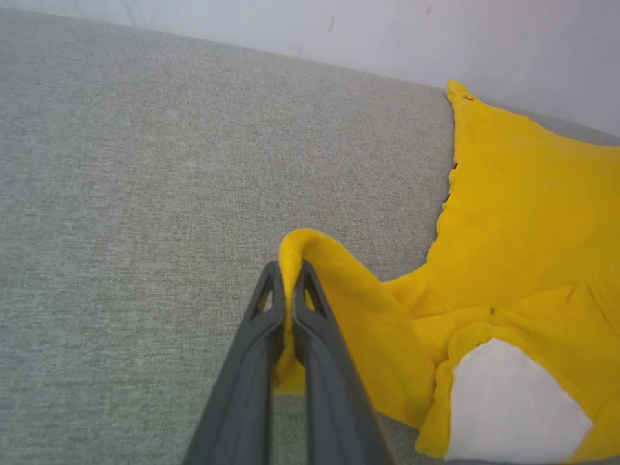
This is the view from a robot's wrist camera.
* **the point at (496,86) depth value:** 53.5 cm
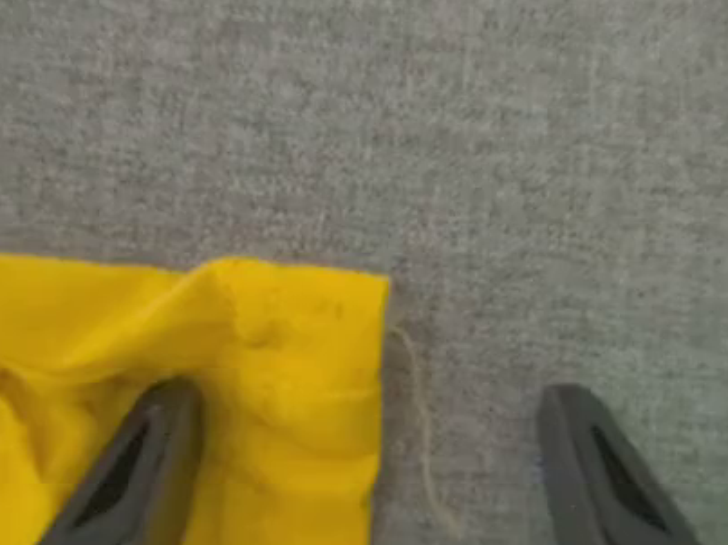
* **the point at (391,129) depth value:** 11.0 cm
